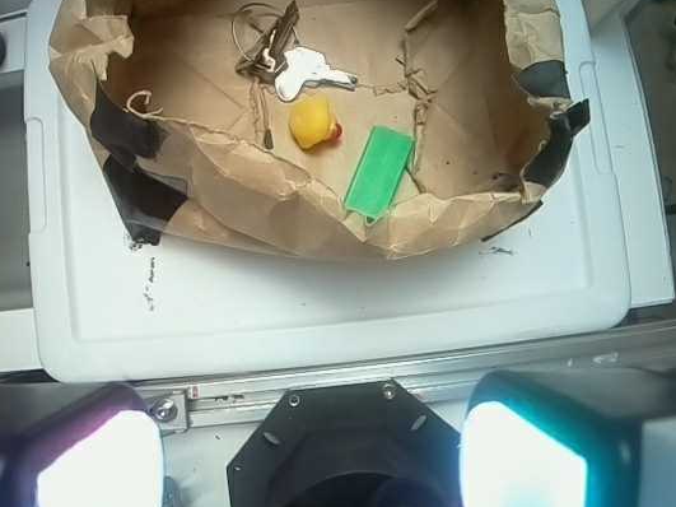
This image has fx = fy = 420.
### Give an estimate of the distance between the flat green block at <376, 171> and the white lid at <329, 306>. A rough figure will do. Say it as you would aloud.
nine centimetres

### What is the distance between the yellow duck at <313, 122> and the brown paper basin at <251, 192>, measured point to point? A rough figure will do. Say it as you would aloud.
ten centimetres

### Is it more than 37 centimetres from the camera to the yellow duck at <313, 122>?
no

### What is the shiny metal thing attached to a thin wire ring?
A set of keys

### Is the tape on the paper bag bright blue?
No, it's black.

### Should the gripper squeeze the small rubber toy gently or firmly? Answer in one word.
Gently

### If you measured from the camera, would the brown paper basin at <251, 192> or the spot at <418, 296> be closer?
the brown paper basin at <251, 192>

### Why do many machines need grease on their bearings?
Grease reduces friction and wear so the moving parts turn smoothly and last longer.

